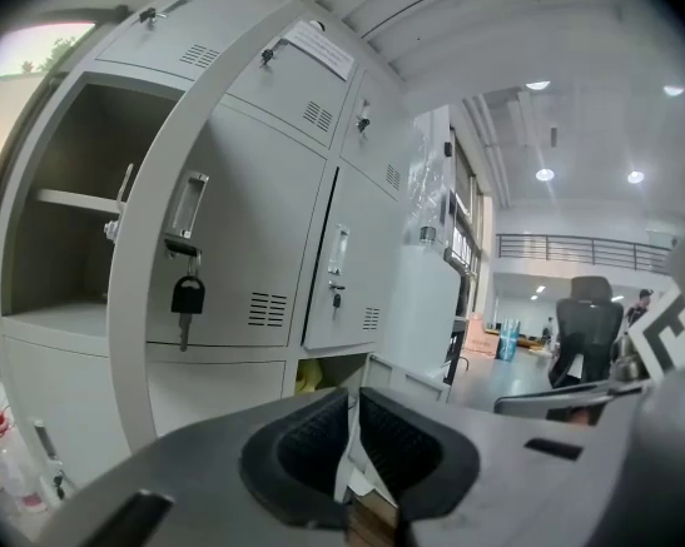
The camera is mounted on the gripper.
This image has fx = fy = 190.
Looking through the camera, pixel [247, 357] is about 31.0 cm away.
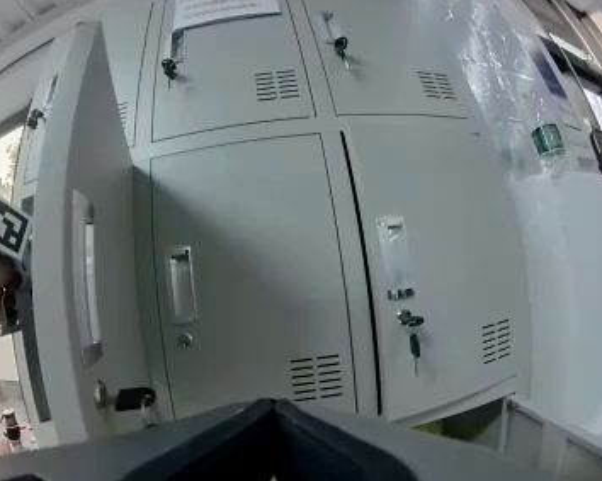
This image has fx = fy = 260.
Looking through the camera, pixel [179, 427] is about 6.6 cm away.
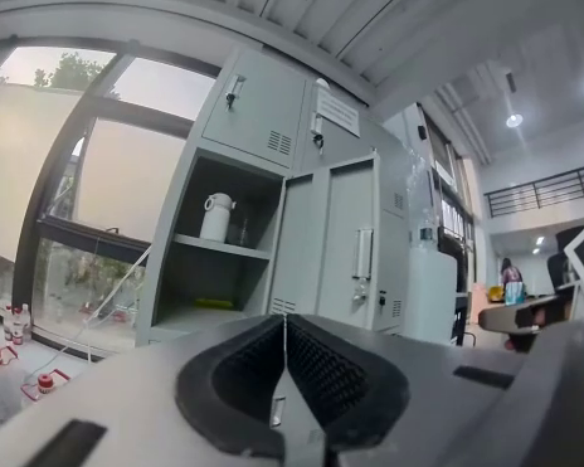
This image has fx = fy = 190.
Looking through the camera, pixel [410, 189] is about 93.8 cm away.
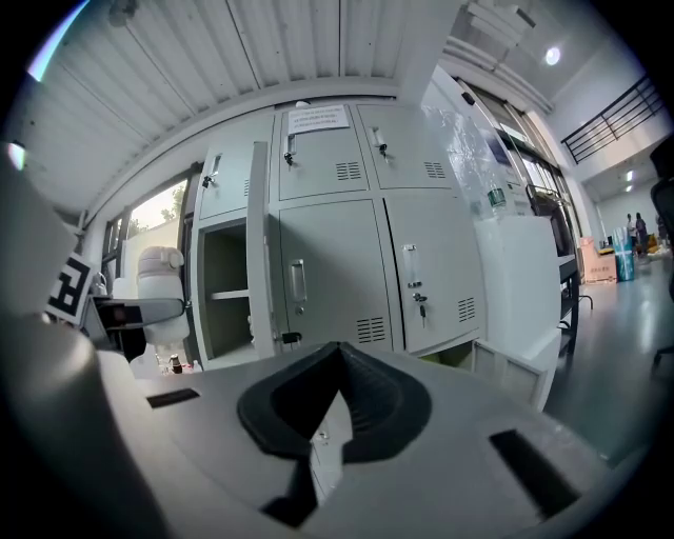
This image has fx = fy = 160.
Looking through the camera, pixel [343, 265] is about 40.1 cm away.
